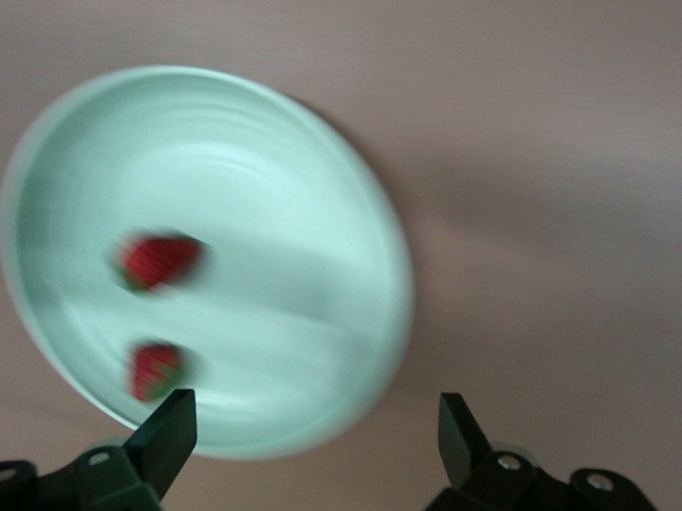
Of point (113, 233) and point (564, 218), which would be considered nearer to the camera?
point (564, 218)

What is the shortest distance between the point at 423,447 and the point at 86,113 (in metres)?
0.244

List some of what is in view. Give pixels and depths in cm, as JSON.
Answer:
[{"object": "plate", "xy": [277, 213], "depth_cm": 20.0}]

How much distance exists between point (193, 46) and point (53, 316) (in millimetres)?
158

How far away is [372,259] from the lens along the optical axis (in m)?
0.194

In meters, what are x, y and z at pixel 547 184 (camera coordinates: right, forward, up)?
(0.093, 0.187, 0.034)

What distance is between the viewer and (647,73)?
0.556 feet

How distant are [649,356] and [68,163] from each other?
30.0 cm

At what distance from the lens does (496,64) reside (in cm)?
17.5

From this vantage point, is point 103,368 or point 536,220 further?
point 103,368

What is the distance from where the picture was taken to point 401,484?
0.249 metres

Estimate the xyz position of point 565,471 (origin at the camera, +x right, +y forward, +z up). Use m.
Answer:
(0.125, 0.232, -0.120)

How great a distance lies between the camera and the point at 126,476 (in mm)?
95

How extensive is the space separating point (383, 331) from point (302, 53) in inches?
5.23

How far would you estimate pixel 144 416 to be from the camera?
0.233 m

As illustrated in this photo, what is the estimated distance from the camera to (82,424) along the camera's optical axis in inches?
10.51

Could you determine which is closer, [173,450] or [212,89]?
[173,450]

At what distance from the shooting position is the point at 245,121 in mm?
181
